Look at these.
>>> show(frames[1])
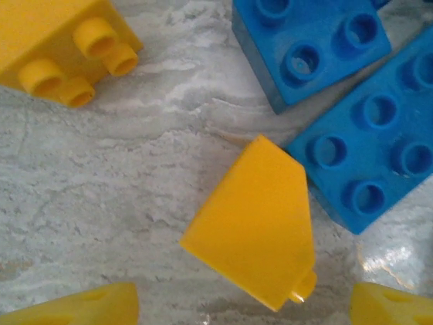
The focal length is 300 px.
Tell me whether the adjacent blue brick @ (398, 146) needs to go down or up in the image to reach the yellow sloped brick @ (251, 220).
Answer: down
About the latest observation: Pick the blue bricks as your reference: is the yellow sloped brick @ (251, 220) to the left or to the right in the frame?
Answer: left
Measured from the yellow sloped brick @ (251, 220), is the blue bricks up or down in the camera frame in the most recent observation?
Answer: up
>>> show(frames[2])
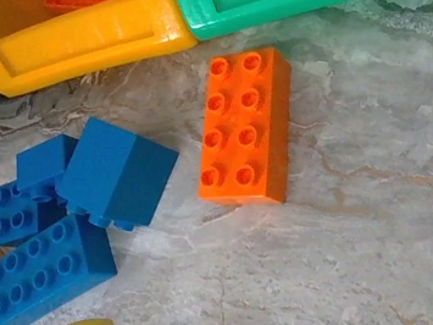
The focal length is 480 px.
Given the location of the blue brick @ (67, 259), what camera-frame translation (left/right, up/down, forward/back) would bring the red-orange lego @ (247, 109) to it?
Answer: 3 inches to the left, then 3 inches down, then 1 inch forward
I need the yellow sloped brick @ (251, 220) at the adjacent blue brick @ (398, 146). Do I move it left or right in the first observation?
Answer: right
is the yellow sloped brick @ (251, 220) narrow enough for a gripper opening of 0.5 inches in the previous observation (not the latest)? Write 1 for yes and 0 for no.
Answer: 0
